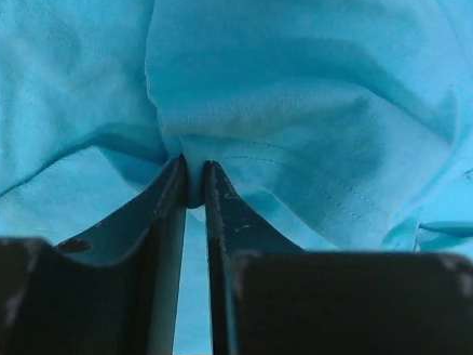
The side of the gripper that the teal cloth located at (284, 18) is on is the right.
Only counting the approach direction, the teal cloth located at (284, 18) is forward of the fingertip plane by 3.8 centimetres.
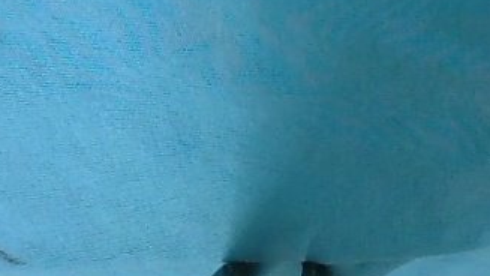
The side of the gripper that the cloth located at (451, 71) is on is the right.
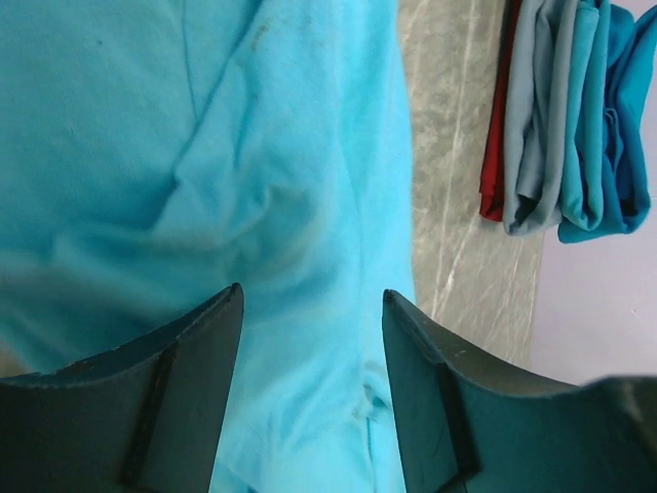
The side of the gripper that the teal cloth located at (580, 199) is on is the right.
